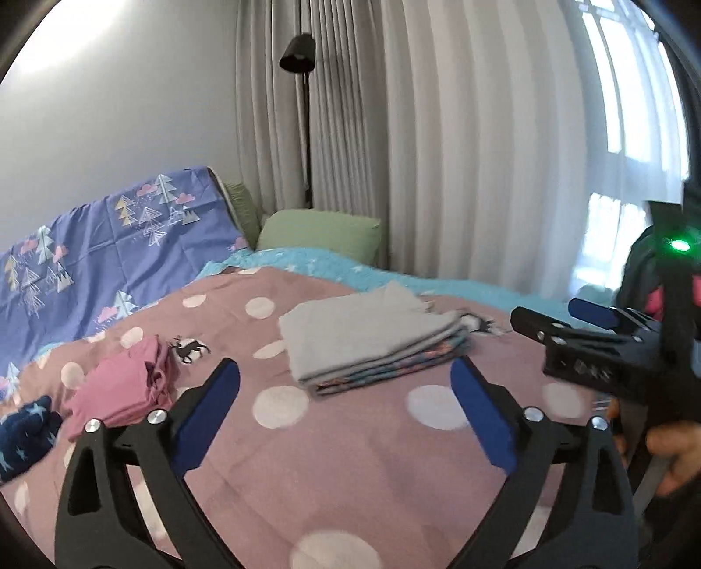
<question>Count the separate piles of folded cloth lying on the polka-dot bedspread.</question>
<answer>Three piles</answer>
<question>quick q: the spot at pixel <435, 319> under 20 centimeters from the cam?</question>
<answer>Nope.</answer>
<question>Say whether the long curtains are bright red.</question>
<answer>No, they're pale grey.</answer>
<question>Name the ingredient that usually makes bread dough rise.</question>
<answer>Yeast</answer>
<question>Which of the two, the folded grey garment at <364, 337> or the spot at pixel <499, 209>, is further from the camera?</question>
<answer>The spot at pixel <499, 209>.</answer>
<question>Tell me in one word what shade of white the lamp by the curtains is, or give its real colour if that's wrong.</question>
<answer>Black</answer>
